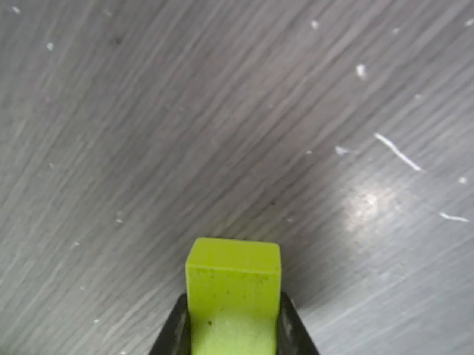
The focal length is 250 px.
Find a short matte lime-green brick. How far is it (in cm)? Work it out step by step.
Position in the image: (232, 268)
Endpoints: (189, 311), (278, 311)
Apparent size = 278 - 189 = 89 px
Actual size ≈ 2.8 cm
Depth = focal length · actual size / apparent size = 250 · 2.8 / 89 = 7.9 cm
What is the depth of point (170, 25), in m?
0.072
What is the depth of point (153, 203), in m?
0.090
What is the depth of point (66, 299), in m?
0.112
